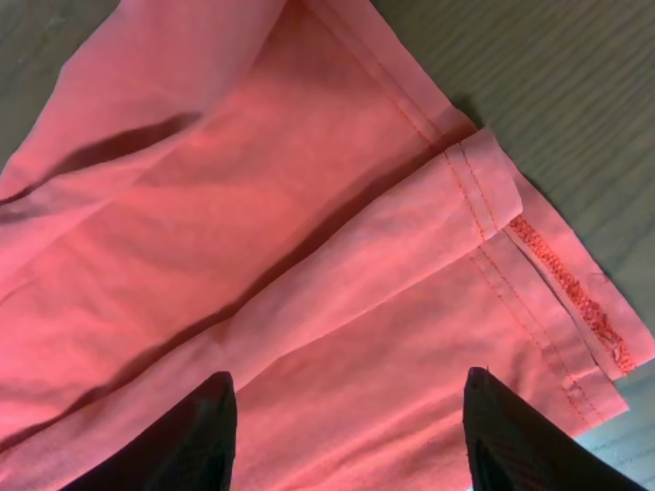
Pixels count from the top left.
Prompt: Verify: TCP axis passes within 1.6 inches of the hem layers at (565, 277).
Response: No.

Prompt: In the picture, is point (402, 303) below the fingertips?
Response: No.

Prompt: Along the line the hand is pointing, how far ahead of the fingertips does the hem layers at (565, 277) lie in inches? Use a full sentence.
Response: The approach depth from the fingertips to the hem layers at (565, 277) is about 4.0 inches.

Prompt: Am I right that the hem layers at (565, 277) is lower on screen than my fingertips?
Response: No.

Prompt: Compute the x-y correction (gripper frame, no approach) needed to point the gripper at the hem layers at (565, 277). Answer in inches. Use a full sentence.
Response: In the gripper's own frame, pointing the fingers straight at the hem layers at (565, 277) calls for a shift of 3.8 inches to the right and 0.9 inches down.

